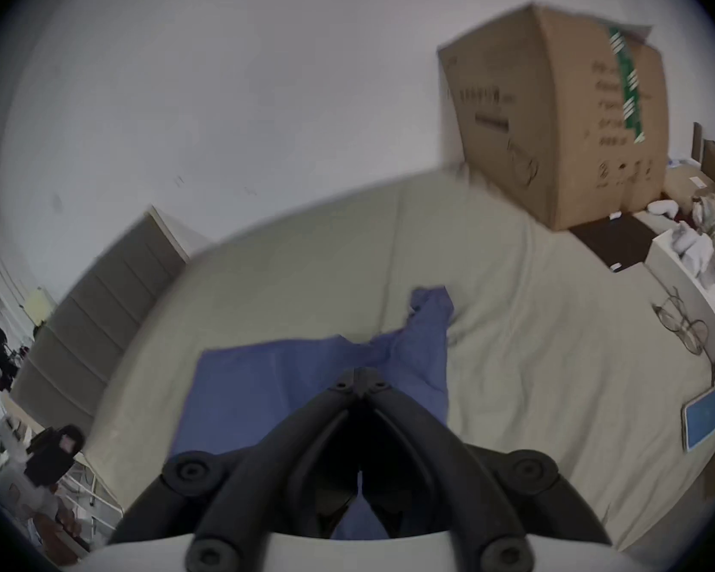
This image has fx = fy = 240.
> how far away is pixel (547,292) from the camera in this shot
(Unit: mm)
316
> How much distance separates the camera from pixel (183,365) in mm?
483
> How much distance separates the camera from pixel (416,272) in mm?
450
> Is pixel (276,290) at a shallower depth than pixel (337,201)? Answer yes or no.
Yes.
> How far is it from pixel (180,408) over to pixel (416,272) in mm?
574
